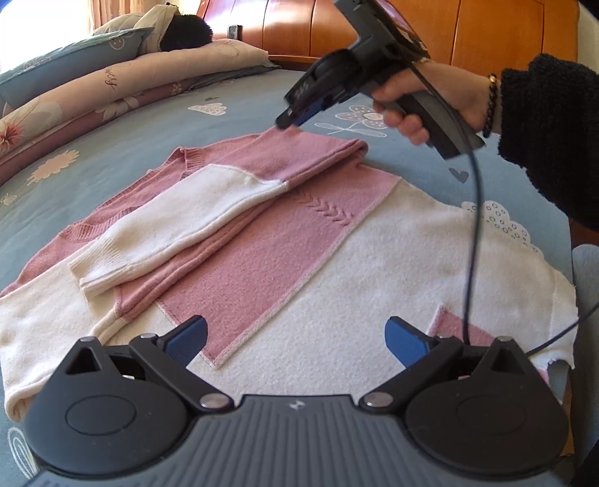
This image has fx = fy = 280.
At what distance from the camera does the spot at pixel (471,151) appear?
19.7 cm
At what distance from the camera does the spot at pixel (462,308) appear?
19.6 cm
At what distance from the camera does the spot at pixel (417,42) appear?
18.2 cm
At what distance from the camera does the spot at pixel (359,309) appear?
19.7 cm
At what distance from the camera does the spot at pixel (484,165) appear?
38.8 cm
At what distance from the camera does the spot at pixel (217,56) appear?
73.8 cm
